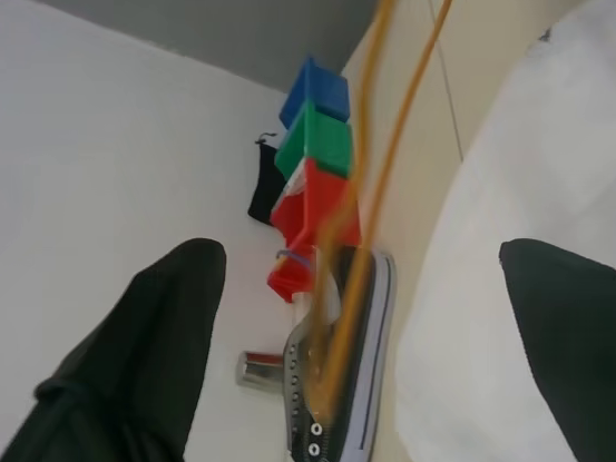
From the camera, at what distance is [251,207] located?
76.2 centimetres

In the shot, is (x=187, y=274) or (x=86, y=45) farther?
(x=86, y=45)

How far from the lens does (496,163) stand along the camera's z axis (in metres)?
0.31

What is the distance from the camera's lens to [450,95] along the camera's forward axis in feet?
1.38

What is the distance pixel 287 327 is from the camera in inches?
26.43

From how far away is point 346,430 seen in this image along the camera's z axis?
388mm

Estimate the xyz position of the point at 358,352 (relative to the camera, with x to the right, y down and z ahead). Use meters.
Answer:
(0.047, 0.113, 0.410)

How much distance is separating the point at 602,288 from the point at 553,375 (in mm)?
20

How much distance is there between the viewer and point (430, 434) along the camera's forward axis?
31.0 centimetres

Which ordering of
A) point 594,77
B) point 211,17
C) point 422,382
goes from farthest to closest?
1. point 211,17
2. point 422,382
3. point 594,77

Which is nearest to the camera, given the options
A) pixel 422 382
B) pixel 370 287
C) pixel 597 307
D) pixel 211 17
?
pixel 597 307

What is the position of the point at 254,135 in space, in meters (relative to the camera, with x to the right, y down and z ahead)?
(-0.103, -0.187, 0.856)

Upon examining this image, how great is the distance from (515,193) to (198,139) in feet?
2.06

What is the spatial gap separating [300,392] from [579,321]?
40.2 cm

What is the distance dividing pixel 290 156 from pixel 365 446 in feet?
1.64

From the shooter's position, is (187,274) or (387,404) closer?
(187,274)

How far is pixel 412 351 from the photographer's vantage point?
1.182 ft

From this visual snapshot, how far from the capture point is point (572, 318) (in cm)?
7.4

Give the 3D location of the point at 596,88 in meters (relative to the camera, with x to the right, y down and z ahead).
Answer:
(0.168, -0.083, 0.245)

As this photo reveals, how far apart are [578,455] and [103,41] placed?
37.69 inches

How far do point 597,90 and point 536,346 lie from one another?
0.23 m

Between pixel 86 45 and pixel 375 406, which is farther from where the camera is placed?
pixel 86 45

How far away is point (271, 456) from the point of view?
0.56 metres
